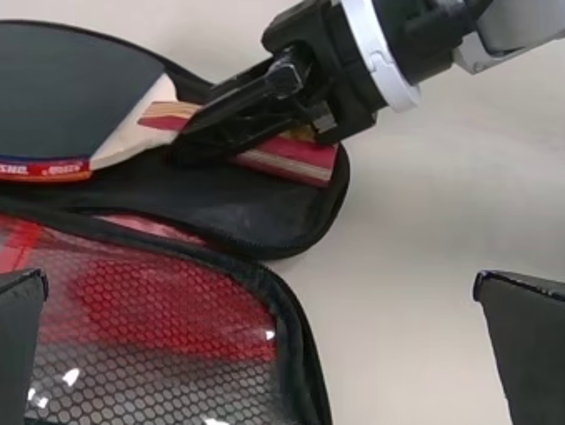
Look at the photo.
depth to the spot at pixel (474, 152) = 0.372 metres.
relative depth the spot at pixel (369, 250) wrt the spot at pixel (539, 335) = 0.223 metres.
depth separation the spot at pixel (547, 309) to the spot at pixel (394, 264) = 0.220 metres.
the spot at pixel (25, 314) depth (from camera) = 0.090 metres.
